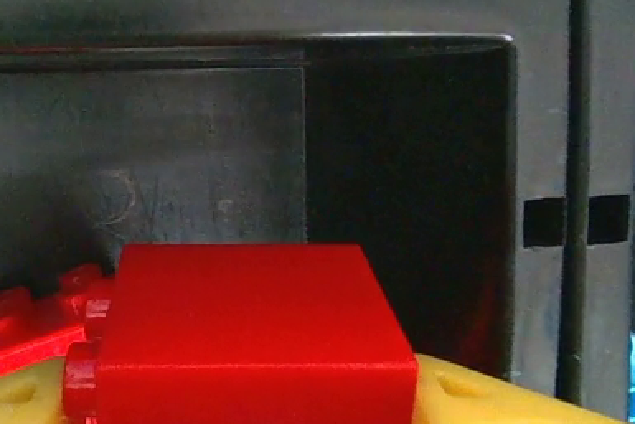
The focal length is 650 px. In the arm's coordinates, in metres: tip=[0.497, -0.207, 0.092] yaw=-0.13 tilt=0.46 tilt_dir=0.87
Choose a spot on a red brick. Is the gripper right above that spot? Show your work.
Red brick: pixel (254, 391)
Going straight down, the gripper lands at: (236, 392)
Error right in the picture ≈ -0.003 m
Error up in the picture ≈ 0.007 m
Picture right, in the arm's axes = (cos(yaw), sin(yaw)) = (cos(-0.13), sin(-0.13)) = (0.992, -0.130)
Picture up, in the arm's axes = (-sin(yaw), cos(yaw)) = (0.130, 0.992)
Move = error right * picture right + error up * picture up = -0.003 * (0.992, -0.130) + 0.007 * (0.130, 0.992) = (-0.002, 0.007) m
New position = tip + move = (0.497, -0.207) + (-0.002, 0.007) = (0.495, -0.200) m
Length of the move = sqrt((-0.002)^2 + 0.007^2) = 0.007 m
Lined up (within 0.02 m)? 0.007 < 0.02, so yes
